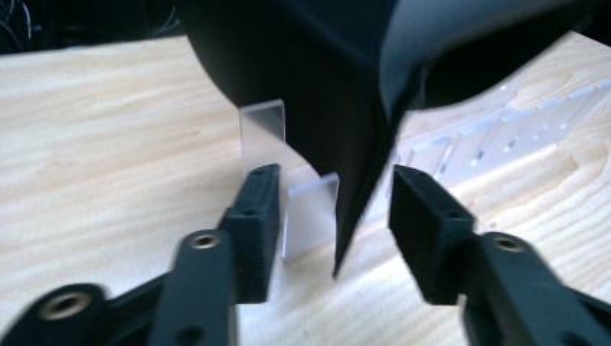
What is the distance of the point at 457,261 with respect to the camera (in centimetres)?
7.6

